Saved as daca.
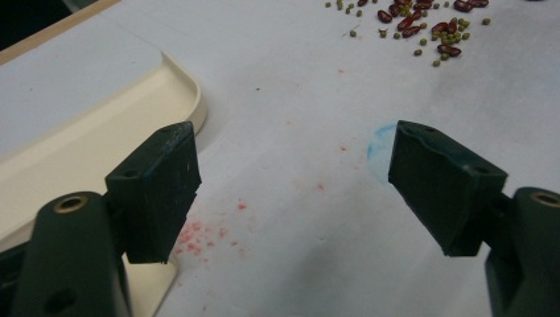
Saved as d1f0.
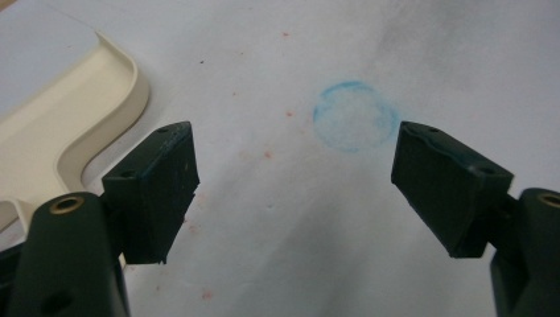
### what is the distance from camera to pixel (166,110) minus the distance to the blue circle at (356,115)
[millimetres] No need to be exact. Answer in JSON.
{"estimate_mm": 28}

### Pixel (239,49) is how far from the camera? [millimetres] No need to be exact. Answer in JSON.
{"estimate_mm": 207}

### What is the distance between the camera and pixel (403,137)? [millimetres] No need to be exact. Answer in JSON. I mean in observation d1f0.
{"estimate_mm": 101}

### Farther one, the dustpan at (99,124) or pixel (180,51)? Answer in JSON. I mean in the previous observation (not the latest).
{"estimate": "pixel (180,51)"}

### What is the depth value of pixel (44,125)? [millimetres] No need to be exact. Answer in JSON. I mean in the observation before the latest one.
{"estimate_mm": 236}

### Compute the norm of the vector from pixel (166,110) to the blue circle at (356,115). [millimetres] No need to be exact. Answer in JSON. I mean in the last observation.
{"estimate_mm": 121}

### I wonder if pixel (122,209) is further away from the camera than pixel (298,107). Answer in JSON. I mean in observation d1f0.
{"estimate": false}

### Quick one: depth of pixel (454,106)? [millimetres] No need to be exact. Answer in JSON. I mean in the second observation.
{"estimate_mm": 153}

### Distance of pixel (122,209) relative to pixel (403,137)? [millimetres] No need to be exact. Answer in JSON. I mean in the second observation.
{"estimate_mm": 91}

